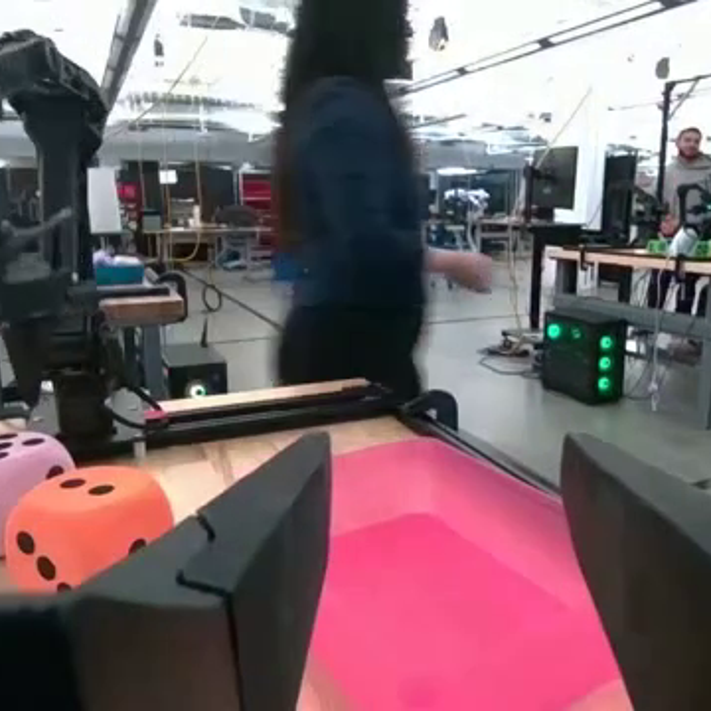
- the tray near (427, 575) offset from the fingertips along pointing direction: 11.4 inches
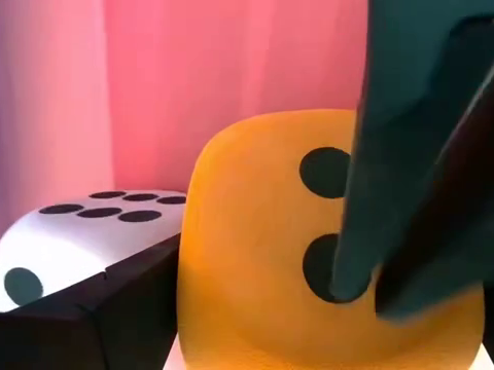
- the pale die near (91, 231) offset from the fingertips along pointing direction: 0.7 inches
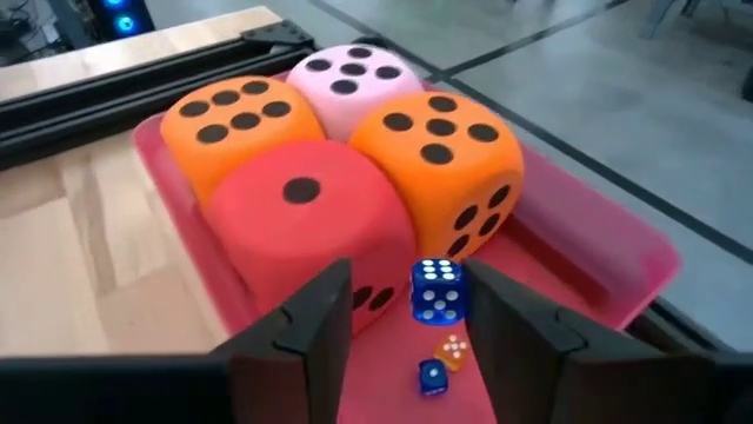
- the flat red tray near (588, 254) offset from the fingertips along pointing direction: 4.0 inches
